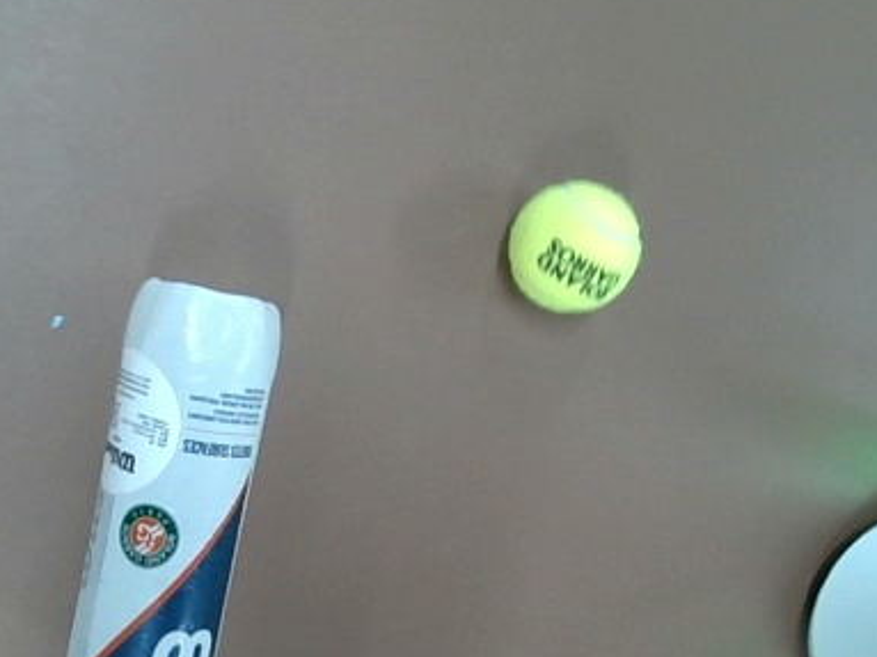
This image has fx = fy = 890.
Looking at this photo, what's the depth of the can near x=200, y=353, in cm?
40.8cm
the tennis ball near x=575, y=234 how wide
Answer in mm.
66mm
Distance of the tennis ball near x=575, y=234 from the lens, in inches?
17.7in
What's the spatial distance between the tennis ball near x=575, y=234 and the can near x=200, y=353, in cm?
20.1cm
